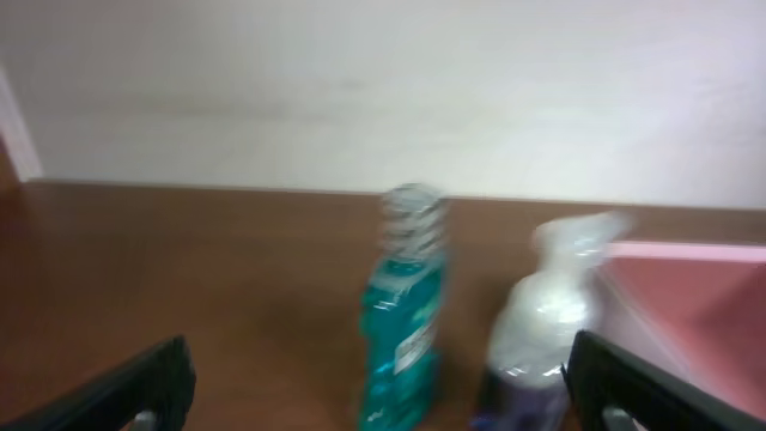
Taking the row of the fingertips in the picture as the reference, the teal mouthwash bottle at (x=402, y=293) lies above it.
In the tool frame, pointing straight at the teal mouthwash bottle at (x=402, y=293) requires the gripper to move down.
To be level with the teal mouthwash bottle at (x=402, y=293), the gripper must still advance 9.5 cm.
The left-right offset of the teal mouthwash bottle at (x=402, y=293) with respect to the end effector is 1.0 cm right.
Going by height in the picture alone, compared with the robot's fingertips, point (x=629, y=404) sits lower.
